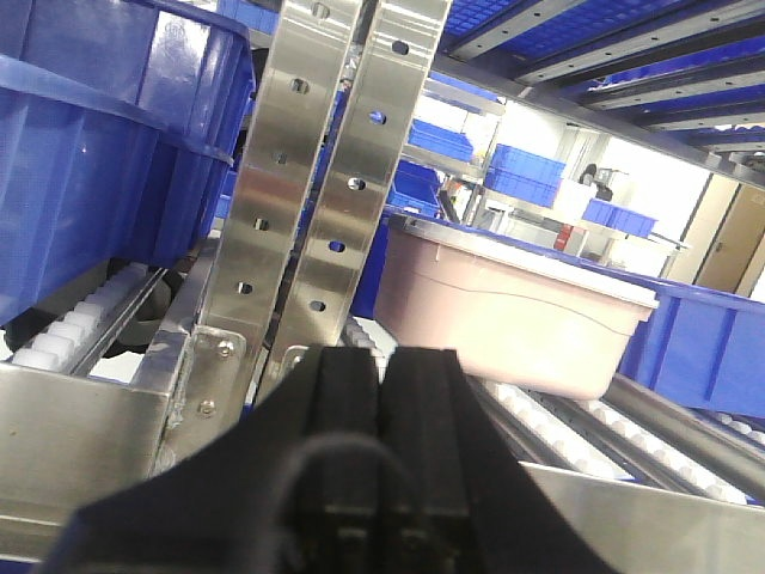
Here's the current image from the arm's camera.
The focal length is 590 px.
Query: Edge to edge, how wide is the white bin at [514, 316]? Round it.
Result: I'd say 16 cm.
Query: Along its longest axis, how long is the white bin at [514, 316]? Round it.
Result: That's around 31 cm.
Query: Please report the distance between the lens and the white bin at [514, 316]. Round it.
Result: Somewhere near 67 cm.
